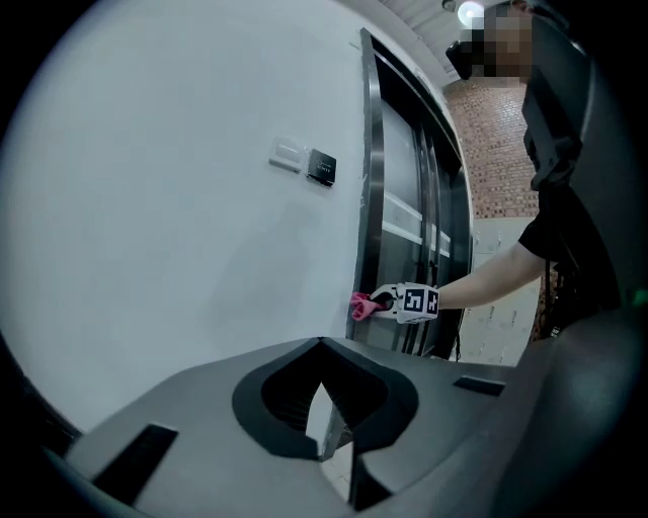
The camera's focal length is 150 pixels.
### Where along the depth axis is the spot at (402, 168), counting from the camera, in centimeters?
Approximately 96.3 cm.

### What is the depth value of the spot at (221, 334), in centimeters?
28.6 cm, roughly.

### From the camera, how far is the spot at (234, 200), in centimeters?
30.0 cm, roughly.

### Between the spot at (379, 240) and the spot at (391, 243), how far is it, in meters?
I'd say 0.439 m.

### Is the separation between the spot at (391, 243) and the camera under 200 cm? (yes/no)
Yes.

